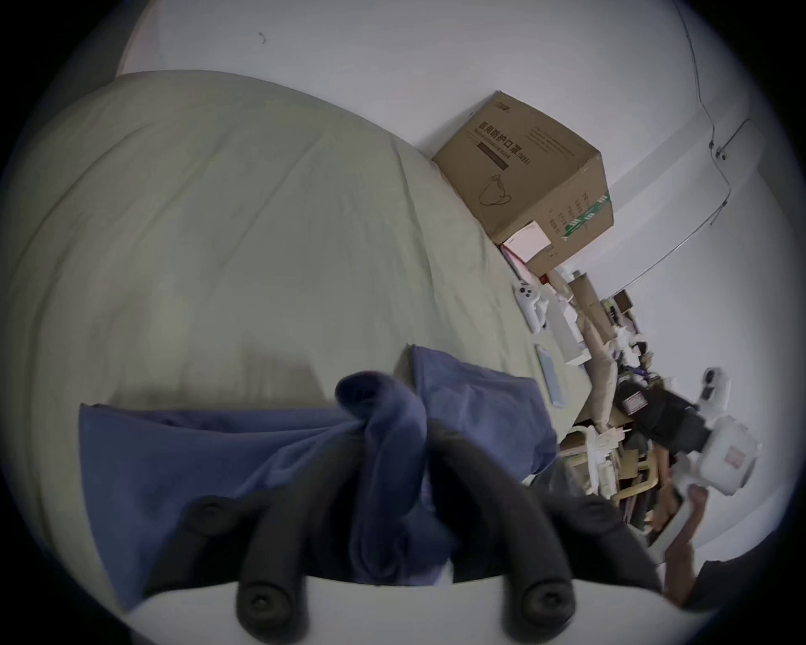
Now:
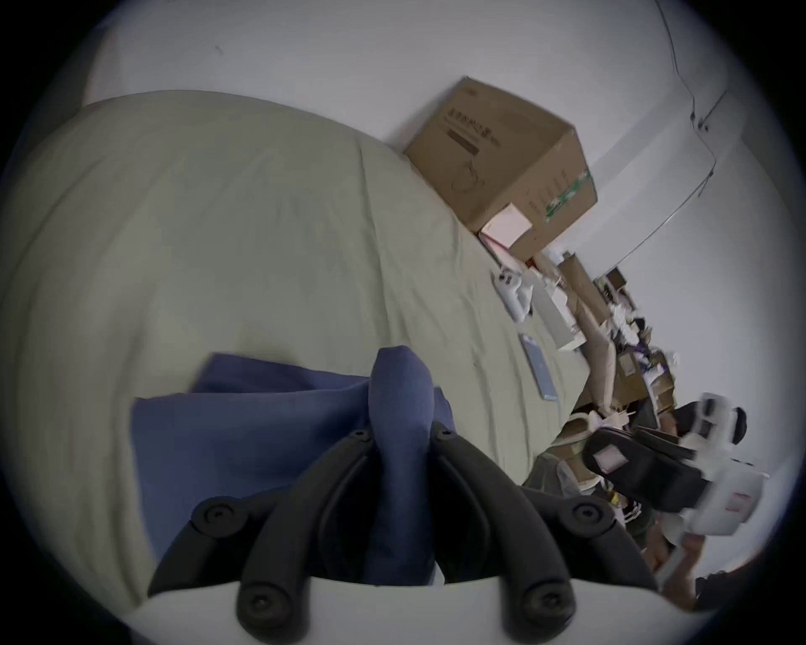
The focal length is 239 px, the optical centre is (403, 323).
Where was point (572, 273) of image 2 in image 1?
[582, 293]
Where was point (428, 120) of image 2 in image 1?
[459, 131]
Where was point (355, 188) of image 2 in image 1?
[399, 191]
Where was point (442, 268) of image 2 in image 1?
[475, 276]
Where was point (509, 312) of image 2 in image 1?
[527, 323]
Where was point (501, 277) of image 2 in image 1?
[522, 290]
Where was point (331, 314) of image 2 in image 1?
[394, 306]
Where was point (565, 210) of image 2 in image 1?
[583, 230]
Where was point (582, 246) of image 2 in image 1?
[592, 267]
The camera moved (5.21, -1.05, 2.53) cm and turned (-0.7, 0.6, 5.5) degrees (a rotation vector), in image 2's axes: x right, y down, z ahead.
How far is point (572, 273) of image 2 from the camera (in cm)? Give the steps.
In image 1: (582, 293)
Lens distortion: too large to triangulate
Depth ≈ 130.4 cm
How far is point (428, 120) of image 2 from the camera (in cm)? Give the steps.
In image 1: (459, 131)
Lens distortion: too large to triangulate
Depth ≈ 80.4 cm
